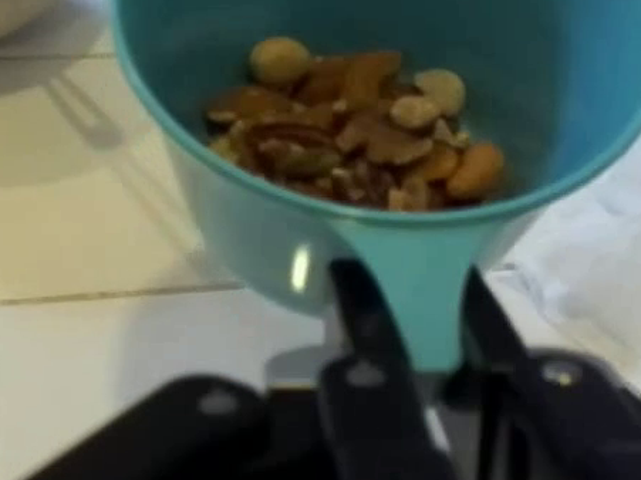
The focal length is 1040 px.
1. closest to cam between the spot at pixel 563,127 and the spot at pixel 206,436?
spot at pixel 206,436
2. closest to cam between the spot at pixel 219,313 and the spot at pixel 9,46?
spot at pixel 219,313
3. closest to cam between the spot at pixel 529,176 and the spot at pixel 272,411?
spot at pixel 272,411
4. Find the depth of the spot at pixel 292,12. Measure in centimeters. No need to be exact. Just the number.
22
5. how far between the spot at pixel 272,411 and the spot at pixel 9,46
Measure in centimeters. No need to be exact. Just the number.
29
